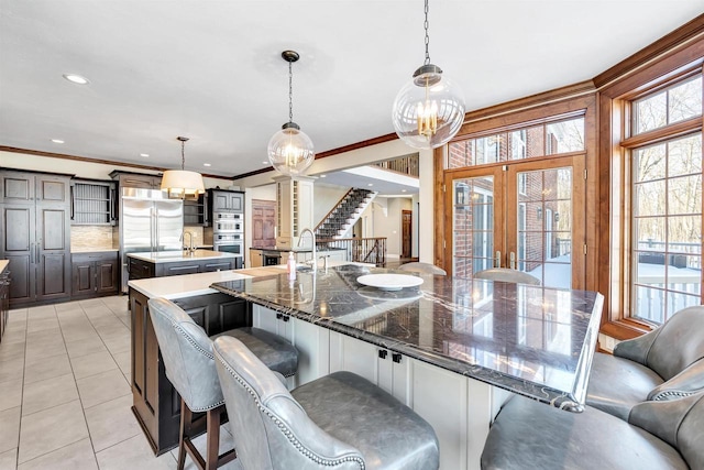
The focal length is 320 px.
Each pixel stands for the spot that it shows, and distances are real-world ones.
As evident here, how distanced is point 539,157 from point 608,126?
2.09 feet

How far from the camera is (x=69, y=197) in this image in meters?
5.59

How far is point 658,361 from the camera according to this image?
1518mm

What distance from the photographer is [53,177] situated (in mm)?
5379

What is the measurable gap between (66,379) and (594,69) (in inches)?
212

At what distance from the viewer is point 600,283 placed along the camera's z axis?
121 inches

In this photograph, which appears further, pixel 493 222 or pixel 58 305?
pixel 58 305

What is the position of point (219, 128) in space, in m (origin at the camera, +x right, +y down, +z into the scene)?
(-1.83, -1.47, 4.41)

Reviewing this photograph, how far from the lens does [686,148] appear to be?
2477 millimetres

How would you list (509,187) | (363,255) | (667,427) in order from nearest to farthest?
(667,427) < (509,187) < (363,255)

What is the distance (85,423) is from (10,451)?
345 mm

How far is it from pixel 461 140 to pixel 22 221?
269 inches

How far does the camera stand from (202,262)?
14.9 ft

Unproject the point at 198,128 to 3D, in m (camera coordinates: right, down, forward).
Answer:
(-2.11, -1.46, 4.39)

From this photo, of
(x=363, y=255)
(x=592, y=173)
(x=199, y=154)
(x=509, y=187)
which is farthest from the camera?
(x=363, y=255)

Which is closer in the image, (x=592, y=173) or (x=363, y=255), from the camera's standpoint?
(x=592, y=173)

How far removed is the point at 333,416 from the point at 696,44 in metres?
3.33

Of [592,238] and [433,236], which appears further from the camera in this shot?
[433,236]

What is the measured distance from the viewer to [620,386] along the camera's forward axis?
135cm

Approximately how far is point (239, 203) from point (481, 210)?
232 inches

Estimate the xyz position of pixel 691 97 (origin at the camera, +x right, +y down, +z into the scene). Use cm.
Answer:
(255, -103, 241)

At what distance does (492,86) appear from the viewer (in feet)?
10.4

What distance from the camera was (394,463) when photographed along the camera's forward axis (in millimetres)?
917
